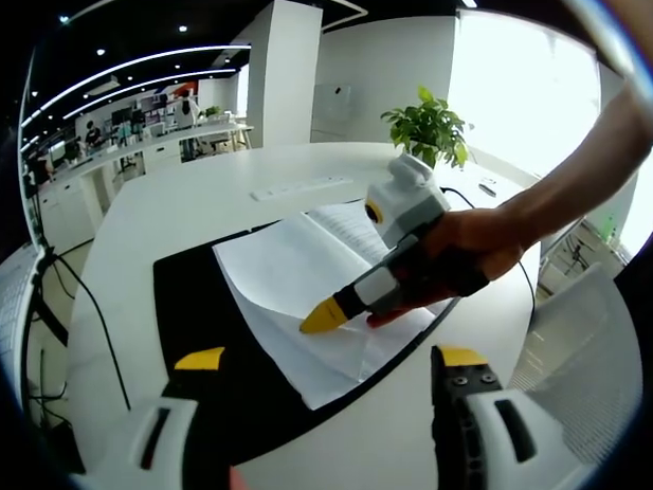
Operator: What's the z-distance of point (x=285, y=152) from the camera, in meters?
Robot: 0.913 meters.
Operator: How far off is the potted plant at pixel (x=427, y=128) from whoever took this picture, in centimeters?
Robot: 73.3 centimeters.
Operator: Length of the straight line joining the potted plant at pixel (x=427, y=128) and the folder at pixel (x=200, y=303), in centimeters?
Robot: 91.4 centimeters.
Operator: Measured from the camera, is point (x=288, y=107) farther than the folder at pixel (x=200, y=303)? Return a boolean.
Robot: True
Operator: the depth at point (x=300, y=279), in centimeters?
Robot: 28.8 centimeters.
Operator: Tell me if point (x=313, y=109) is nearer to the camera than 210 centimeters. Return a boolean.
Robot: False
